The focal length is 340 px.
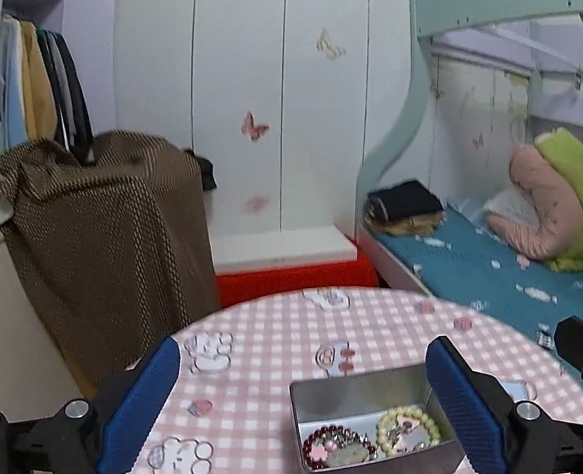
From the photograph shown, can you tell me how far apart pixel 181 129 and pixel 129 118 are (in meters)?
0.25

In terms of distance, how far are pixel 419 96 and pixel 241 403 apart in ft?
5.25

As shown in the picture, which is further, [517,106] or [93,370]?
[517,106]

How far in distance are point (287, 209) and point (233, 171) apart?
312 mm

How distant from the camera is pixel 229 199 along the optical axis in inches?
61.14

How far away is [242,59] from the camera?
132.9 cm

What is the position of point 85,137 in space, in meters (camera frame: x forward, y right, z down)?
(1.146, -0.818, -0.399)

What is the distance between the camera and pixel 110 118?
4.117 feet

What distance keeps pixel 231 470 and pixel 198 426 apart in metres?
0.07

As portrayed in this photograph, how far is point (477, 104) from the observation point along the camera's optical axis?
1.57 m

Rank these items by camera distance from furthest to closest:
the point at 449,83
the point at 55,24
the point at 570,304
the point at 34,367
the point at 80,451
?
the point at 449,83 > the point at 55,24 > the point at 570,304 > the point at 34,367 > the point at 80,451

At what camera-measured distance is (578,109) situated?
1274mm

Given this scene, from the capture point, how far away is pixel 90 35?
1078 mm

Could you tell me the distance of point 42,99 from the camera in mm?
827

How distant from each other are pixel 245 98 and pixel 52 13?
39.71 inches

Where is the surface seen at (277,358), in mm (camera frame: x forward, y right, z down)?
(400, -18, 148)

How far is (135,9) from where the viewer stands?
113.5cm

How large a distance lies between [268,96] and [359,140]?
1.554 feet

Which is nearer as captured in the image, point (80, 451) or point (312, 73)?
point (80, 451)

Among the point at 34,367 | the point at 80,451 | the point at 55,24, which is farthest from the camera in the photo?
the point at 55,24

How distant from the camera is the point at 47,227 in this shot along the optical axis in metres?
0.71

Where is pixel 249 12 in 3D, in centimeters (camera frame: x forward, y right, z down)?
(125.0, -18.8, -97.1)
